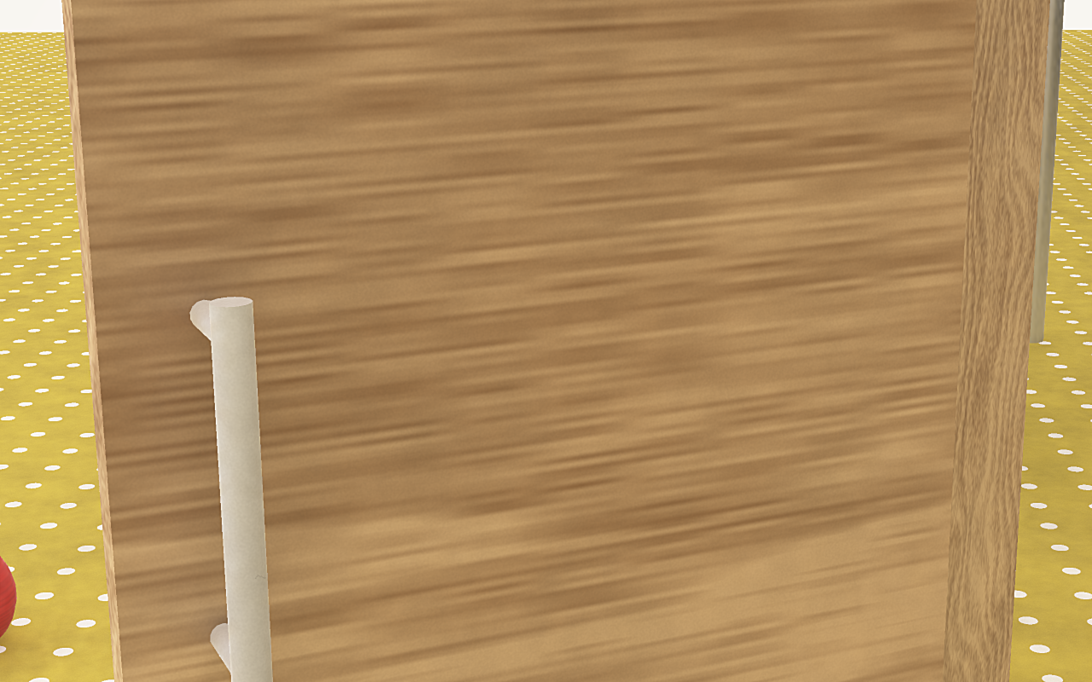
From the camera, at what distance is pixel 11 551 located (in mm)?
1407

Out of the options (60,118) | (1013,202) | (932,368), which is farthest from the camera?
(60,118)

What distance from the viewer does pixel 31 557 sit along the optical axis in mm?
1393

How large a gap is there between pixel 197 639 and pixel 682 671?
0.525ft

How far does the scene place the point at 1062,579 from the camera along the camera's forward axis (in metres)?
1.332

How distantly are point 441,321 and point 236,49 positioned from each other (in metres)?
0.097

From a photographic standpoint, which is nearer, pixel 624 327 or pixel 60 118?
pixel 624 327

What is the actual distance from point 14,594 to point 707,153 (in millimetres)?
820

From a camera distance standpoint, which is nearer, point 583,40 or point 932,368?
point 583,40

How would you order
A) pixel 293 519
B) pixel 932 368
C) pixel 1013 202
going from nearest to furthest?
1. pixel 293 519
2. pixel 932 368
3. pixel 1013 202

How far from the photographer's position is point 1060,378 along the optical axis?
183.5cm

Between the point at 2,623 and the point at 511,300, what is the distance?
2.583 feet

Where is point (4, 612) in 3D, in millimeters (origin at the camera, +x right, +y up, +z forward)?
(-356, -179, 1207)

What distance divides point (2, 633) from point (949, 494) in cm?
79.5

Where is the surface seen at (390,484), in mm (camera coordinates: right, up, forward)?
(-45, -41, 528)

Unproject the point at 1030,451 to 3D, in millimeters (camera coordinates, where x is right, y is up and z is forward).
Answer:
(426, -97, 1614)

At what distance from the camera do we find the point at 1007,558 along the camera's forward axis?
76.3 centimetres

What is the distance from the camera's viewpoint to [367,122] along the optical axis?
50.0cm

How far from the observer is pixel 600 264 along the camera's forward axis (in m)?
0.539

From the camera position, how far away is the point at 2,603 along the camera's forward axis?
3.952ft

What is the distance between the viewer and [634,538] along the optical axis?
0.567m

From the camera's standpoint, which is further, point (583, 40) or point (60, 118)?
point (60, 118)

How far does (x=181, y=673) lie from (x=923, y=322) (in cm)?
25.8
